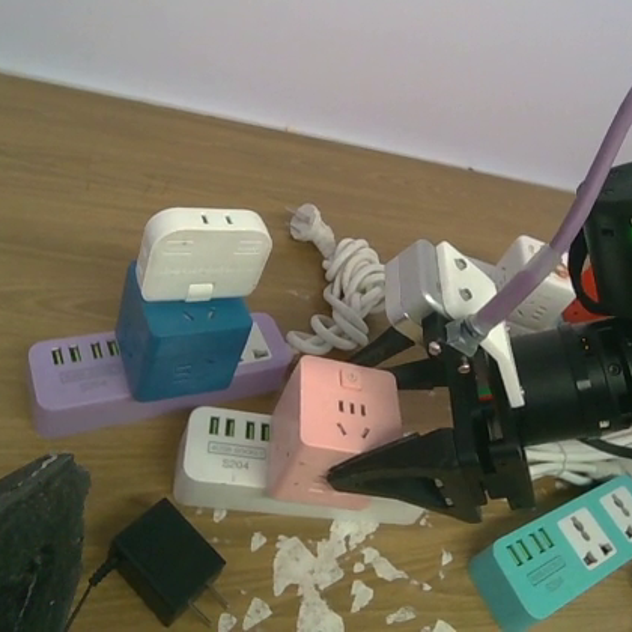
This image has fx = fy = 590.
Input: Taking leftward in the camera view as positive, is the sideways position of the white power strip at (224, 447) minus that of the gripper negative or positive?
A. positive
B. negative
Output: A
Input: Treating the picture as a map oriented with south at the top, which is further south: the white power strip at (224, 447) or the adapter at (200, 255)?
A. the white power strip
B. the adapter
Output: B
